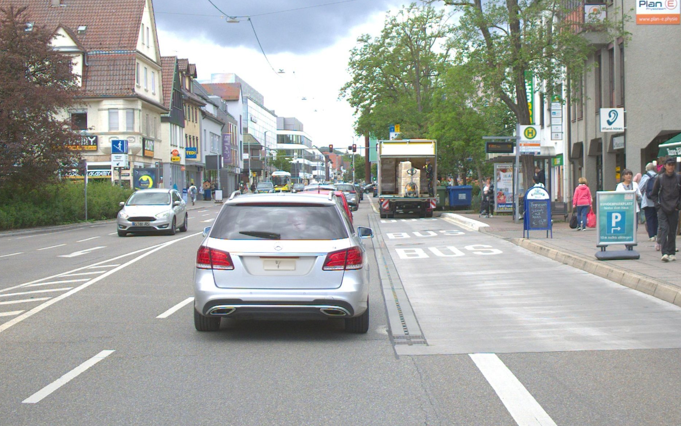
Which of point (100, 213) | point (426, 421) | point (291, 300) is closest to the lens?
point (426, 421)

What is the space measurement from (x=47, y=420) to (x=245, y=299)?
3.80m

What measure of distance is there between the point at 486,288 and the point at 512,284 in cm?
61

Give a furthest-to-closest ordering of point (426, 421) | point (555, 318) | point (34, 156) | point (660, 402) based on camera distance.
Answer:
point (34, 156)
point (555, 318)
point (660, 402)
point (426, 421)

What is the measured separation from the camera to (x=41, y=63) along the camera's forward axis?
49758 millimetres

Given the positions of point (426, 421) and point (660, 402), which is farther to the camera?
point (660, 402)

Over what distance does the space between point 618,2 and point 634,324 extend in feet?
113

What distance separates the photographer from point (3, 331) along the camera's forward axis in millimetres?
12949

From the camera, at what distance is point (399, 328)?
13.9 meters

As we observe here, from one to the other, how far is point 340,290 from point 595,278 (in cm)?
870

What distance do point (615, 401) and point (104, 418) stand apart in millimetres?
3598

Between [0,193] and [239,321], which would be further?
[0,193]

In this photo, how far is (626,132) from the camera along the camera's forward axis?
44.9 metres

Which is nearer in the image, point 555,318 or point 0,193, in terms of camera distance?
point 555,318

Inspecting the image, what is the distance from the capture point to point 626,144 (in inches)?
1815

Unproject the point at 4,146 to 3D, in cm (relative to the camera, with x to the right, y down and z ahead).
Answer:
(-1209, -237, 4468)

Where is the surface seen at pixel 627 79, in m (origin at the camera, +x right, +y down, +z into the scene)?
(10.26, -4.76, 44.55)

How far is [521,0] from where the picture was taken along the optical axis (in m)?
43.7

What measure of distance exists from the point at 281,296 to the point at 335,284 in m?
0.54

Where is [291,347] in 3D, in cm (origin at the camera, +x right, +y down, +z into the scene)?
(-47, 129, 1198)

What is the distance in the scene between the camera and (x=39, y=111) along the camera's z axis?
45501 mm

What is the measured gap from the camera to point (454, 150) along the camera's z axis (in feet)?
221

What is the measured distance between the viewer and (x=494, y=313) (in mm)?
15221
